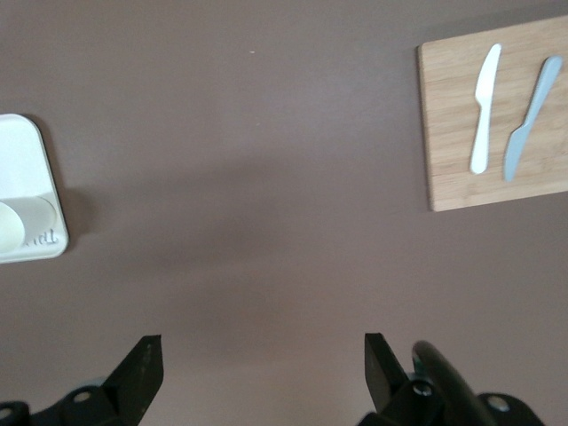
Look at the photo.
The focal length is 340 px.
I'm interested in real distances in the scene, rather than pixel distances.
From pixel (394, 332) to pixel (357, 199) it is 24.0 centimetres.
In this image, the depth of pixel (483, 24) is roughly 46.9 centimetres.
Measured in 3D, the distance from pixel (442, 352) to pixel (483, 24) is 51.4 centimetres.
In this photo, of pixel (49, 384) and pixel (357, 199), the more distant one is pixel (49, 384).
